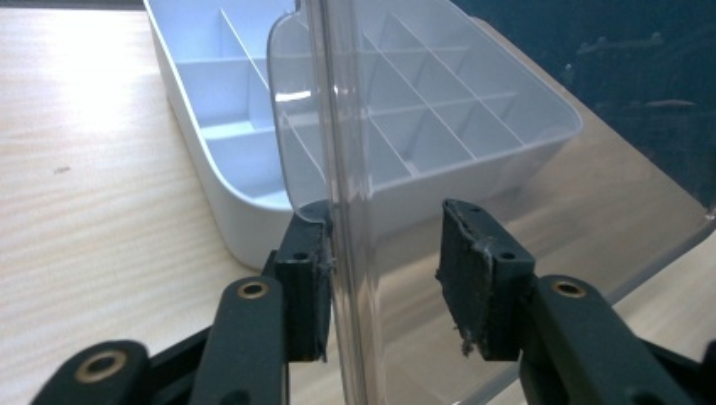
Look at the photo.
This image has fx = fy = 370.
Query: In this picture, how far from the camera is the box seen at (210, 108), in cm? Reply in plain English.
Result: I'd say 30 cm.
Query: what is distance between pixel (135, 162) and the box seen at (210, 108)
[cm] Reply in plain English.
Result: It's about 7 cm.
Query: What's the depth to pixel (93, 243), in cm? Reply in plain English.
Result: About 22 cm from the camera.
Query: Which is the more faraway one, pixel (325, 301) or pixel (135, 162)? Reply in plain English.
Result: pixel (135, 162)
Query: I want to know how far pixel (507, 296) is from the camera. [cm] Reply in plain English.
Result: About 7 cm from the camera.
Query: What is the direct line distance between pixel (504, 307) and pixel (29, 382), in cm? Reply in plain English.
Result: Approximately 22 cm.
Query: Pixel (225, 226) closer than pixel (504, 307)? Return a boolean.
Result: False
